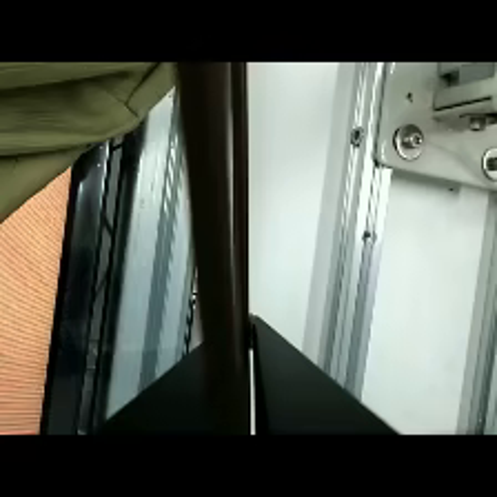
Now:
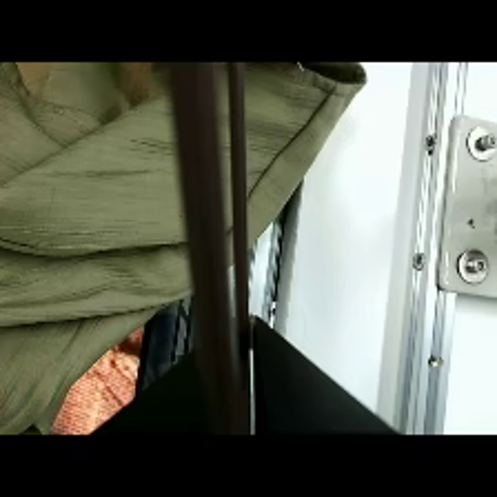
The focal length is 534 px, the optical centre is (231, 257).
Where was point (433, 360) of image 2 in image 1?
[367, 236]
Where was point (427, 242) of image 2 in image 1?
[365, 119]
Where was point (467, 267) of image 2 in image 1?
[403, 142]
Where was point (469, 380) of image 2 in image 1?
[399, 257]
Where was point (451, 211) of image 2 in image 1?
[391, 84]
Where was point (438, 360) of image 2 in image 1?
[372, 236]
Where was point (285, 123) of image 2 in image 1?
out of view
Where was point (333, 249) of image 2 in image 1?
[272, 119]
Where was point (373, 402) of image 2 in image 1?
[308, 277]
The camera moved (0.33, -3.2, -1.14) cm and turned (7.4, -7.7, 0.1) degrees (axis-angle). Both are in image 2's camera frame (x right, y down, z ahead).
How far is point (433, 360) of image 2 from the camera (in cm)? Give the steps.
Match in image 1: (367, 236)
Lens distortion: small
With the camera's turn undone = (367, 236) rotated by (-7.4, 7.7, -0.1) degrees = (447, 306)
Disparity in y = 306 − 360 = -54 px
Pixels from centre = 306 − 257 = 49 px
Depth = (focal length × move down − pixels from centre × move ahead) / disparity = (534 × (-3.2) − 49 × (-1.14)) / (-54) = (-1708.8 − (-55.86)) / (-54) = -1652.94 / (-54) = 30.6 cm
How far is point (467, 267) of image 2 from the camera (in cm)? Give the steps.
Match in image 1: (403, 142)
Lens distortion: small
With the camera's turn undone = (403, 142) rotated by (-7.4, 7.7, -0.1) degrees = (482, 208)
Disparity in y = 208 − 267 = -59 px
Pixels from centre = 208 − 257 = -49 px
Depth = (focal length × move down − pixels from centre × move ahead) / disparity = (534 × (-3.2) − (-49) × (-1.14)) / (-59) = (-1708.8 − 55.86) / (-59) = -1764.66 / (-59) = 29.9 cm
